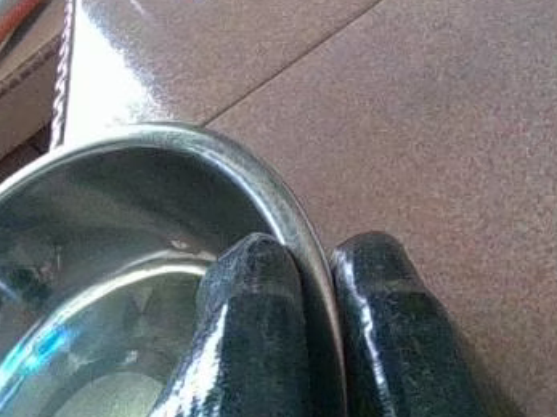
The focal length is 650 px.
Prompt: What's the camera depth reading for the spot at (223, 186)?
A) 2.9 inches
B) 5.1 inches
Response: B)

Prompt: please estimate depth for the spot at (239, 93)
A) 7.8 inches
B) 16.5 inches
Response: A)

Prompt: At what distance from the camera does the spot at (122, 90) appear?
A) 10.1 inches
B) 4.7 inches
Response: A)

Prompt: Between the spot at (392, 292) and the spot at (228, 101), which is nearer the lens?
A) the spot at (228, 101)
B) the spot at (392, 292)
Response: B)

